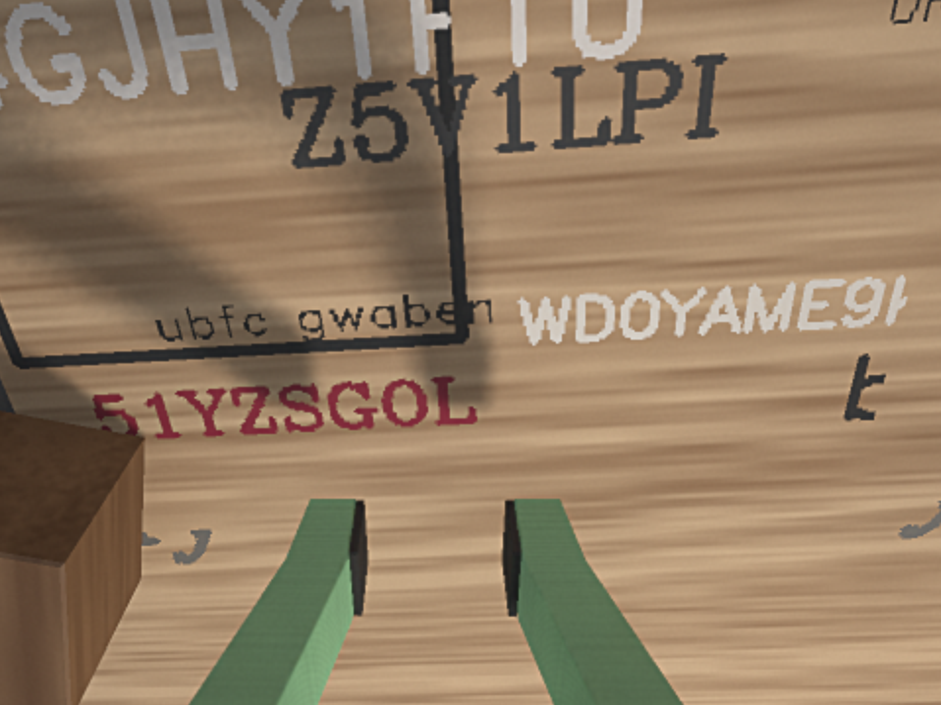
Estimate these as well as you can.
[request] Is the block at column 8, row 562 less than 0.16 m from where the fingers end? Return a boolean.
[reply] True
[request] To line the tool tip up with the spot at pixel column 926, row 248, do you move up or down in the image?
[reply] up
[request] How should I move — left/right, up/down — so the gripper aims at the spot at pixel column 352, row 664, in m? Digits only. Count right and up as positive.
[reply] -0.025, -0.089
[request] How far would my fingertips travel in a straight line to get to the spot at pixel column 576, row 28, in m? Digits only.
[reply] 0.103
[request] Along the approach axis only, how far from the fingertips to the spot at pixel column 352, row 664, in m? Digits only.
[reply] 0.031
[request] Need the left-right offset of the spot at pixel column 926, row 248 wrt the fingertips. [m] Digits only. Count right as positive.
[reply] 0.103
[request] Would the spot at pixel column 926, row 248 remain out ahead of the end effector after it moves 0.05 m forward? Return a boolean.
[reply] False
